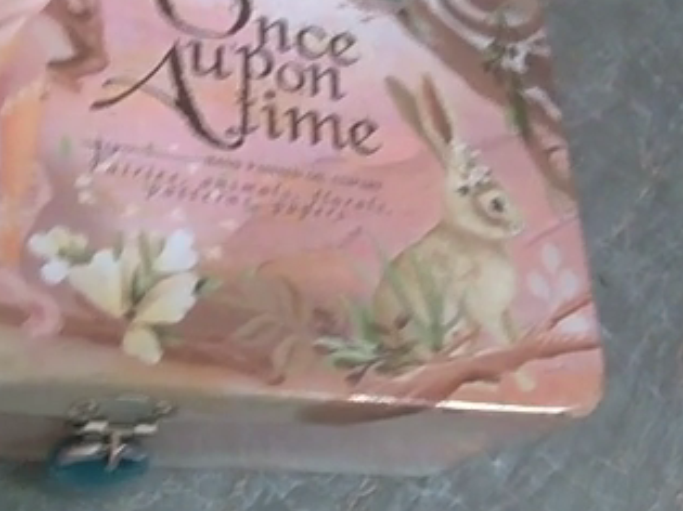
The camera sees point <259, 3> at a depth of 23.1 centimeters.
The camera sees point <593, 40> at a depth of 41.7 centimeters.
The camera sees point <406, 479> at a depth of 28.1 centimeters.
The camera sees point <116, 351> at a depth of 17.5 centimeters.
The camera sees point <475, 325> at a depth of 21.3 centimeters.
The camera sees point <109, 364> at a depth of 17.4 centimeters.
